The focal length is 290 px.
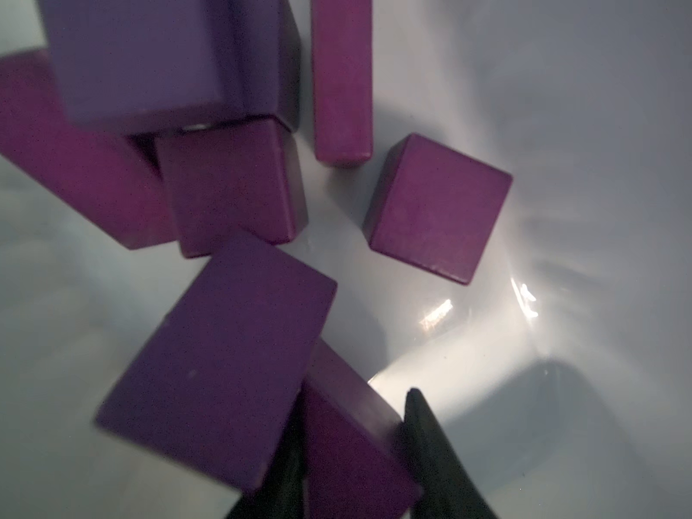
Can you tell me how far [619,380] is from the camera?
9.0cm

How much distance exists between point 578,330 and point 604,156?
6.1 cm

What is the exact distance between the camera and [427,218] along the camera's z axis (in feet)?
0.241

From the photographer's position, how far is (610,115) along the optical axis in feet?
0.192

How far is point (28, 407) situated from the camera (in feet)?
0.244

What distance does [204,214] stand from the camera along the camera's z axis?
7.1 centimetres

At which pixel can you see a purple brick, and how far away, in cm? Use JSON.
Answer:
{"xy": [342, 453], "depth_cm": 7.3}

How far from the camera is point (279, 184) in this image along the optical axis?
0.070 m

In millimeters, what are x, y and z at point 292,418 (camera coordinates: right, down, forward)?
(-13, 36, 74)

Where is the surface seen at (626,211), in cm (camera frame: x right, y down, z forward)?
(6.5, -1.0, 6.5)

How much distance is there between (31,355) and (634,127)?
0.487 feet

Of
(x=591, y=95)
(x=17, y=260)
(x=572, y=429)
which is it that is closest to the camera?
(x=591, y=95)

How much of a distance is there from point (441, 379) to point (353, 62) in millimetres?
106

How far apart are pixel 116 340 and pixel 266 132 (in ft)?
0.274

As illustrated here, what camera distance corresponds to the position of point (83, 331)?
0.091 m

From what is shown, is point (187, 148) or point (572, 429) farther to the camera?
point (572, 429)

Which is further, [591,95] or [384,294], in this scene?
[384,294]

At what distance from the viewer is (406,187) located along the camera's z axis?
0.072m
